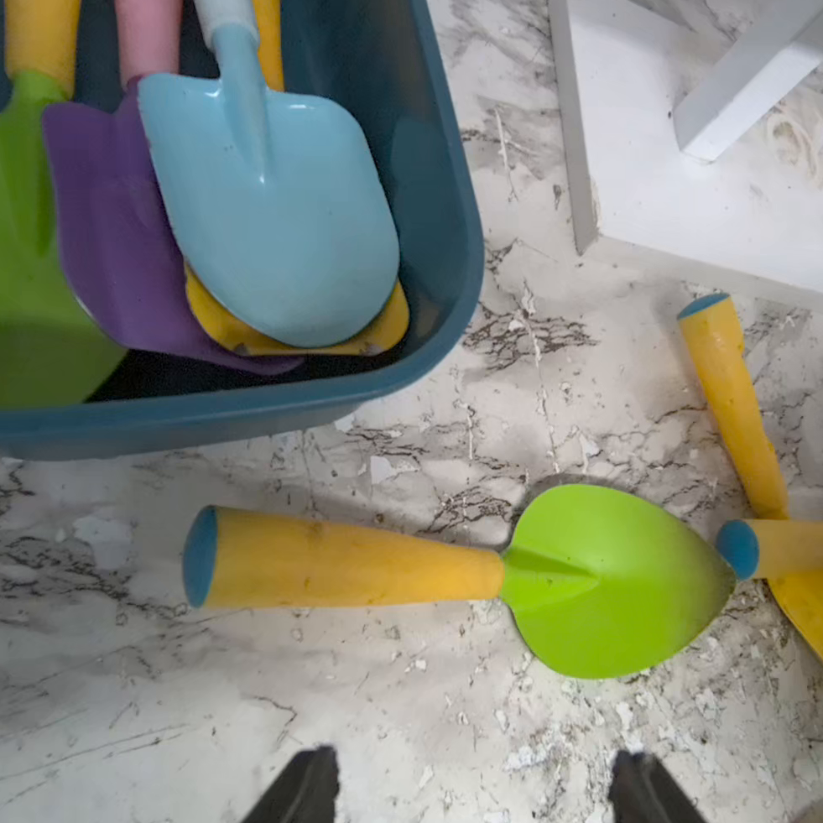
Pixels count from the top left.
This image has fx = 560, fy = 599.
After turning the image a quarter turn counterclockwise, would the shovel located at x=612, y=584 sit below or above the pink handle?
above
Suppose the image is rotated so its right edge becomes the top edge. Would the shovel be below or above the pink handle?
above
